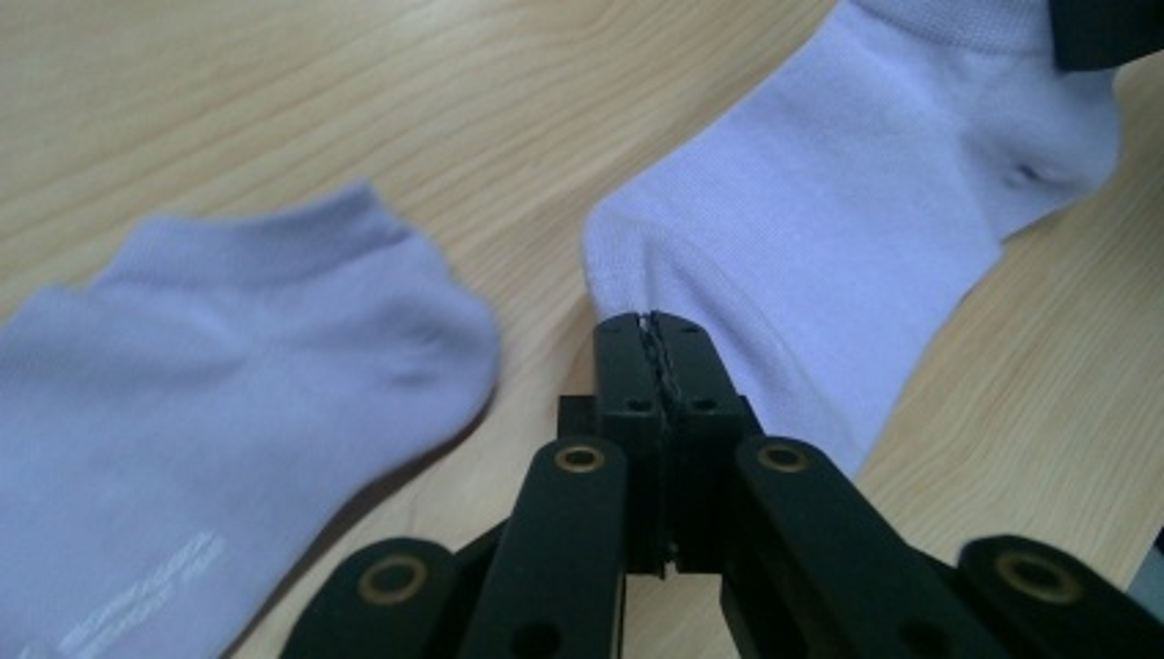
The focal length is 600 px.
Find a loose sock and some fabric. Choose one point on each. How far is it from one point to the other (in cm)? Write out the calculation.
Loose sock: pixel (231, 372), depth ≈ 13.5 cm
Fabric: pixel (852, 207), depth ≈ 17.0 cm
Offset in the image plane ≈ 16.4 cm
Depth offset = 17.0 − 13.5 = 3.5 cm
Straight-line distance = √(offset in the image plane² + depth offset²) = √(16.4² + 3.5²) = 16.8 cm
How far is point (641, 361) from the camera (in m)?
0.091
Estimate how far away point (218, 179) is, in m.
0.161
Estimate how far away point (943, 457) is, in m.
0.158
